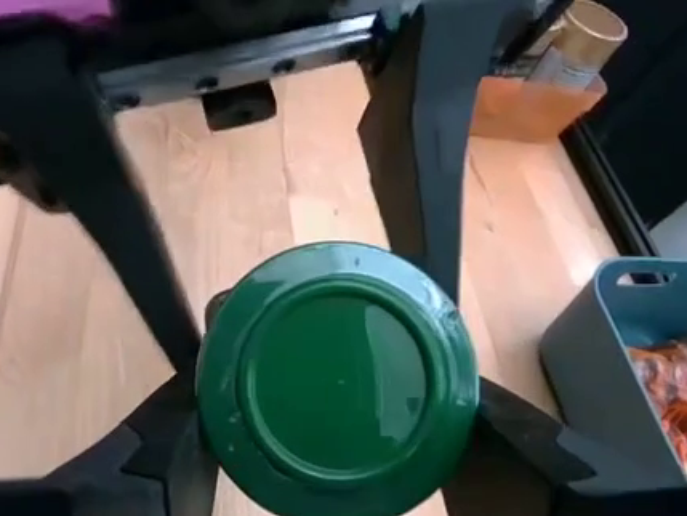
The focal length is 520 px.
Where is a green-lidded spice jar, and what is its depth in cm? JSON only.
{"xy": [338, 377], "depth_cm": 7.9}
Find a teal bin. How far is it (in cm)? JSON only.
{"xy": [673, 302], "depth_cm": 37.5}
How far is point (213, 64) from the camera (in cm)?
12.5
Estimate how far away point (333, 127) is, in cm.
46.9
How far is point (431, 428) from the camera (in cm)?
7.8
